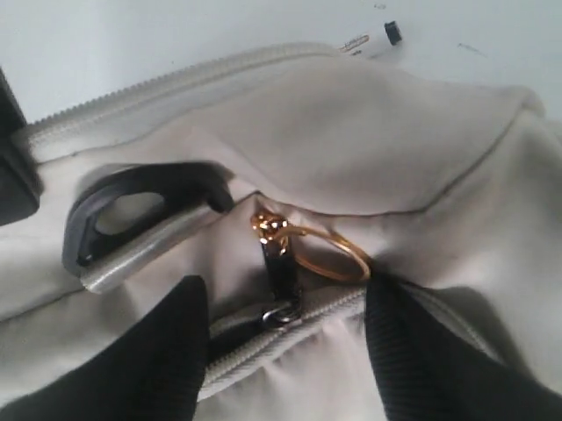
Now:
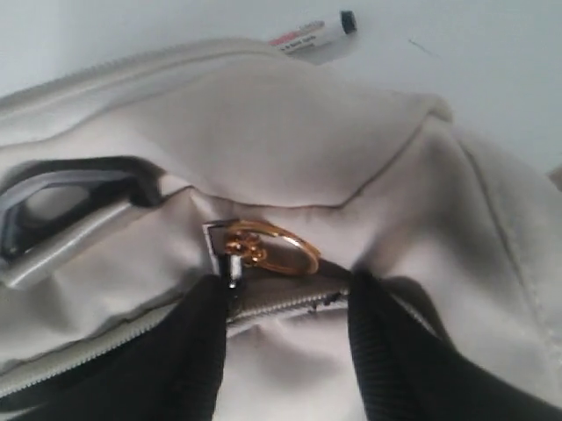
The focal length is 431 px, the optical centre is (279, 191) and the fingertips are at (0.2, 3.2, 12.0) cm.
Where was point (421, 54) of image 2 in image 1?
[474, 56]
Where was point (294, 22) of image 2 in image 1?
[338, 39]
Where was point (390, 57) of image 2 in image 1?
[440, 62]
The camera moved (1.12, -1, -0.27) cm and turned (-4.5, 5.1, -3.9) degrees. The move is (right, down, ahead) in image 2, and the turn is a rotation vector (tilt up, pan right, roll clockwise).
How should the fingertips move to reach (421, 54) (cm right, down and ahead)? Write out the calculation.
In image 1: (474, 56)
Lens distortion: small, but the shift is too small to rely on once the turn is undone
Depth by eye ≈ 25.4 cm
Right of the camera = (x − centre x) × depth ÷ focal length = (421 − 279) × 25.4 ÷ 431 = 8.4 cm
Down from the camera = (y − centre y) × depth ÷ focal length = (54 − 191) × 25.4 ÷ 431 = -8.1 cm
From the fingertips = (right, down, depth) − fingertips = (8.4, -8.1, 25.4) − (0.2, 3.2, 12.0) = (8.2, -11.3, 13.4) cm
Between the fingers? no
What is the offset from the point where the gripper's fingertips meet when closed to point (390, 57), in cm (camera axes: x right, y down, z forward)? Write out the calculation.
In image 1: (440, 62)
Lens distortion: small
Corrected for the turn = (440, 62) rotated by (4.5, -5.1, 3.9) degrees = (410, 39)
Shift in x = 410 − 390 = 20 px
Pixels from centre = 410 − 279 = 131 px
Depth = (focal length × move right − pixels from centre × move ahead) ÷ shift = (431 × 1.12 − 131 × (-0.27)) ÷ 20 = (482.72 − (-35.37)) ÷ 20 = 518.09 ÷ 20 = 25.9 cm
Right of the camera = (x − centre x) × depth ÷ focal length = (390 − 279) × 25.9 ÷ 431 = 6.7 cm
Down from the camera = (y − centre y) × depth ÷ focal length = (57 − 191) × 25.9 ÷ 431 = -8.1 cm
From the fingertips = (right, down, depth) − fingertips = (6.7, -8.1, 25.9) − (0.2, 3.2, 12.0) = (6.5, -11.3, 13.9) cm
Between the fingers? no
